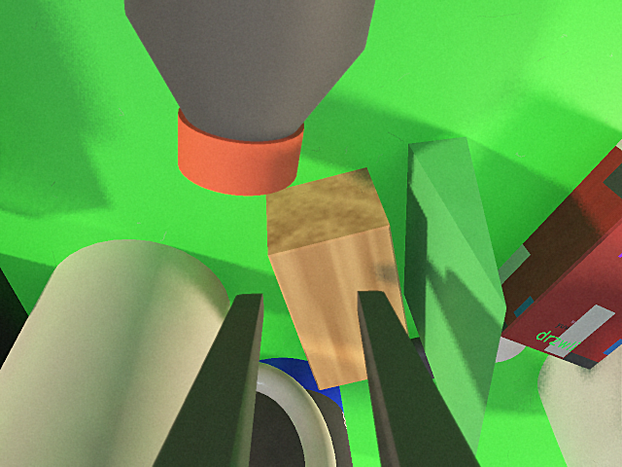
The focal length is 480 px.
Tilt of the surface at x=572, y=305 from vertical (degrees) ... 90°
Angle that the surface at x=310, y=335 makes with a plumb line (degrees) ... 90°
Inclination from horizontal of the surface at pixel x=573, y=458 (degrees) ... 85°
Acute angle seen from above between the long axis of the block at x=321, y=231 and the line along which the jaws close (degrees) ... 77°
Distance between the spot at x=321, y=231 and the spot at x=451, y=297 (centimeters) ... 4 cm
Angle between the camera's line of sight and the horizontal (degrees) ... 54°
